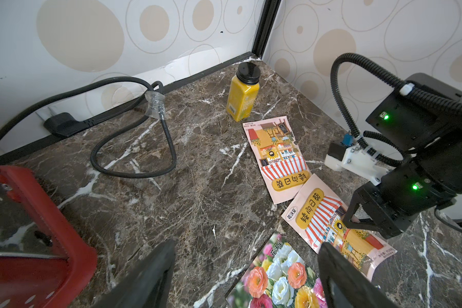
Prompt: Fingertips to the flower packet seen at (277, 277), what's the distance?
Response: I estimate 206 mm.

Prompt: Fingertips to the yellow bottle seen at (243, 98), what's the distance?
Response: I estimate 273 mm.

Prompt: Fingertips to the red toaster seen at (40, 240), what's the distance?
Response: I estimate 210 mm.

